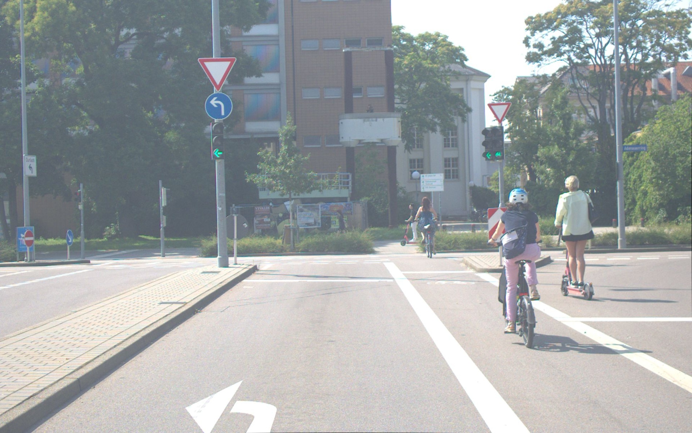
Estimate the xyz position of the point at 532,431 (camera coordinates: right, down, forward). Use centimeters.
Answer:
(128, 147, 835)

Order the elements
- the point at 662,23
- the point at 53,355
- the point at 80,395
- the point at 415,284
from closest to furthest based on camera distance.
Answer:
the point at 80,395, the point at 53,355, the point at 415,284, the point at 662,23

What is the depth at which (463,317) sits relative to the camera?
53.9 ft

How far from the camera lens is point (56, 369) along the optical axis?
10409 mm

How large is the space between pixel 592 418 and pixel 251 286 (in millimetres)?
13646

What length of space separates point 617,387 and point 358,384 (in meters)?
2.16

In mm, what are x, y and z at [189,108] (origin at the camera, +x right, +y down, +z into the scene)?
(-8379, -5559, 67046)

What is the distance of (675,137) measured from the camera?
5814 centimetres

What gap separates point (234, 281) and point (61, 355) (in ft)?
34.0

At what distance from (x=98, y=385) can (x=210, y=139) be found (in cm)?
5644

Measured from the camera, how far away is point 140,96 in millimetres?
64257

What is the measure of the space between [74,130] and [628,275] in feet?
144

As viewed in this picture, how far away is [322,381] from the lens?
408 inches

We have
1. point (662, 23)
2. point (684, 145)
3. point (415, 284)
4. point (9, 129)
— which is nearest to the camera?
point (415, 284)

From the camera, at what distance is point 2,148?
203ft

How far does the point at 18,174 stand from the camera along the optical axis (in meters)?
68.5

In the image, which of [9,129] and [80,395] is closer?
[80,395]

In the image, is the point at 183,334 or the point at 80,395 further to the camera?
the point at 183,334

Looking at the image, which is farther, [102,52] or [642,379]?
[102,52]

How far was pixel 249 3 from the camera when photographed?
225 feet

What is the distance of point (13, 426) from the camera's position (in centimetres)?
783

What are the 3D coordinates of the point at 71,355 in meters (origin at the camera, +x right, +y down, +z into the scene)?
(-2.52, 1.31, 11.42)

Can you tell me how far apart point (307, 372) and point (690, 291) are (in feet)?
38.0
